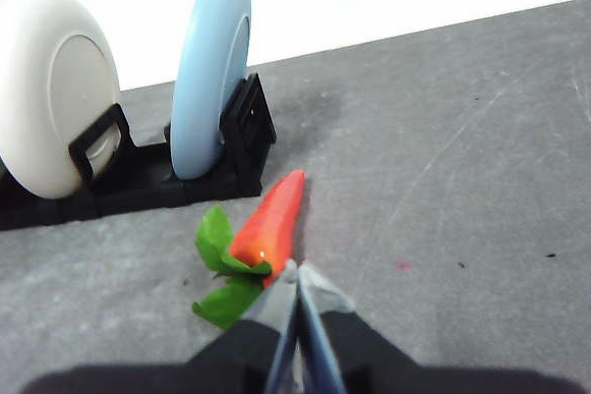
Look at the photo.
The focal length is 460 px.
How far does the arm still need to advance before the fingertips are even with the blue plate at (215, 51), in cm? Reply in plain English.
Measured along the approach axis, the fingertips are short of the blue plate at (215, 51) by 24.5 centimeters.
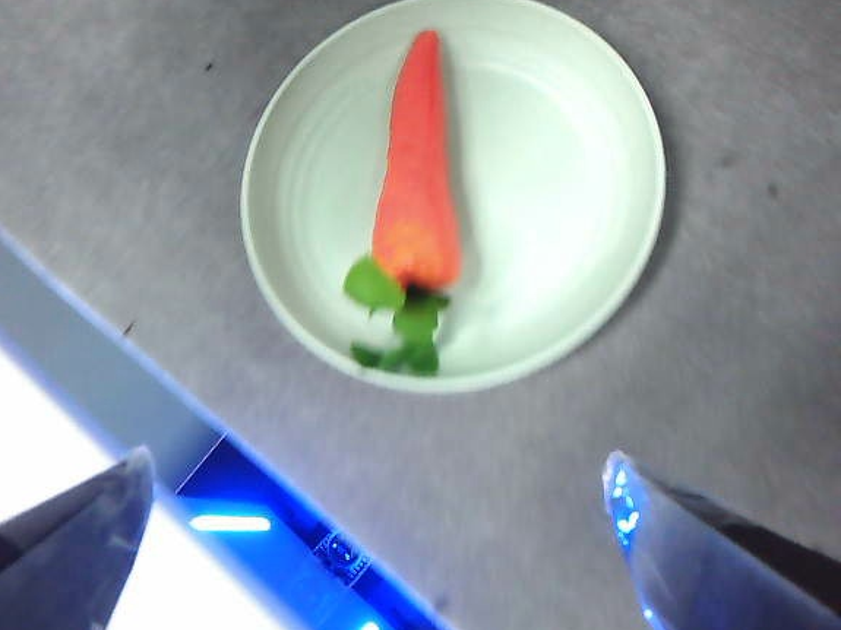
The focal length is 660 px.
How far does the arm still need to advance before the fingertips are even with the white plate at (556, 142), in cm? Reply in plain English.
Measured along the approach axis, the fingertips are short of the white plate at (556, 142) by 22.5 centimeters.
